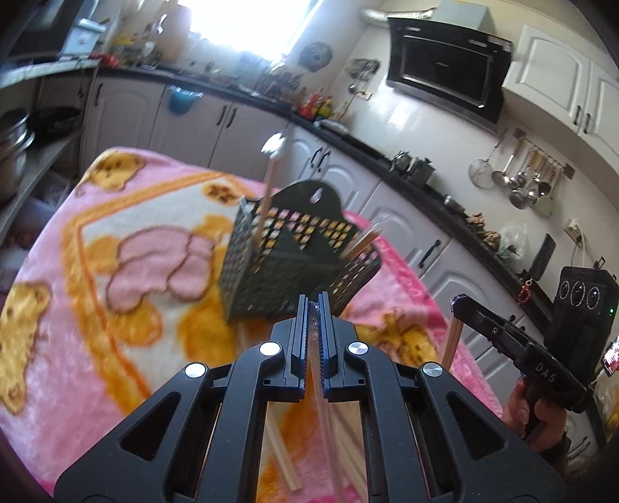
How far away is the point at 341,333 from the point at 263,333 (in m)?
0.196

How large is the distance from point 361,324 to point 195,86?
1.321 metres

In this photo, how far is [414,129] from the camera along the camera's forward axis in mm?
1341

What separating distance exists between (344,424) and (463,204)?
132.9 centimetres

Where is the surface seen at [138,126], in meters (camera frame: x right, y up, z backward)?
(-0.908, 0.638, -0.906)

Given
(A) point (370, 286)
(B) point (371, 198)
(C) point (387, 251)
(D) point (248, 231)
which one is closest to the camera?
(D) point (248, 231)

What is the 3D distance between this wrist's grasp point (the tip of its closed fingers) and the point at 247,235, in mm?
109

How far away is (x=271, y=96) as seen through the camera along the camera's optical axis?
1.558 meters

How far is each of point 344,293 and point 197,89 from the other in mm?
1279

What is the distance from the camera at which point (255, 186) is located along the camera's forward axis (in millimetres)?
589

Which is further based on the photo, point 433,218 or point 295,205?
point 433,218

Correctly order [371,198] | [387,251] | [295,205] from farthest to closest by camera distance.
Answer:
[371,198] > [387,251] > [295,205]

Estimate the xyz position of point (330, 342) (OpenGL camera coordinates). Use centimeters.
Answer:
(0.8, -3.5, -8.2)

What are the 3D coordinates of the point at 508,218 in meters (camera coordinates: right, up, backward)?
(1.067, 0.152, -0.939)

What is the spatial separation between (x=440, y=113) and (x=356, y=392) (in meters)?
1.669

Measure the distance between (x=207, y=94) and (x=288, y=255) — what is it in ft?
4.147

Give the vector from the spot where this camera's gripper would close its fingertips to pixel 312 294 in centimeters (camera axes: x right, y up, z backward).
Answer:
(0.4, -2.3, -15.7)

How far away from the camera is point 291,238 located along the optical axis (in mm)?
261

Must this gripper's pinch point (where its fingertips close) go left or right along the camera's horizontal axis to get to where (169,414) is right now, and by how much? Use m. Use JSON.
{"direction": "left", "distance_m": 0.040}

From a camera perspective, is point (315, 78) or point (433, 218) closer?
point (433, 218)

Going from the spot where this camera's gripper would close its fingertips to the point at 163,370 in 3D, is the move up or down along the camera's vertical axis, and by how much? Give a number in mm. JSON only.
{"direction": "down", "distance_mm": 79}

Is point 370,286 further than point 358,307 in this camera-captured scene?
Yes

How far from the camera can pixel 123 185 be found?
0.332 m

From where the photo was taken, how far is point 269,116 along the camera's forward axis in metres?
1.306

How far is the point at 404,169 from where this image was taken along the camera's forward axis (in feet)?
4.118

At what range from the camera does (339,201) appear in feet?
0.980

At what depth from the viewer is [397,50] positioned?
3.774 ft
